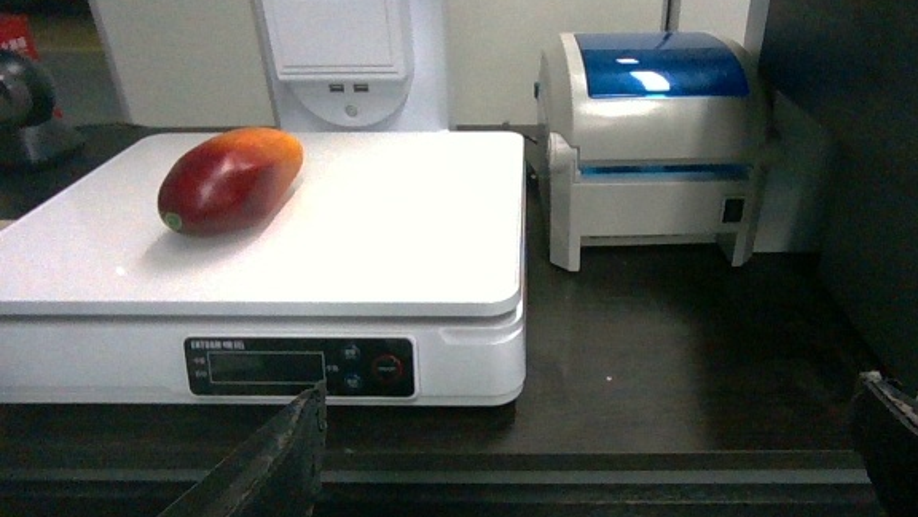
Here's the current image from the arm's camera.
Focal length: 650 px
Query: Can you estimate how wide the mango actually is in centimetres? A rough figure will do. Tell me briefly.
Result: Around 9 centimeters across.
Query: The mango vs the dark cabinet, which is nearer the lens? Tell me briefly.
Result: Pretty sure it's the dark cabinet.
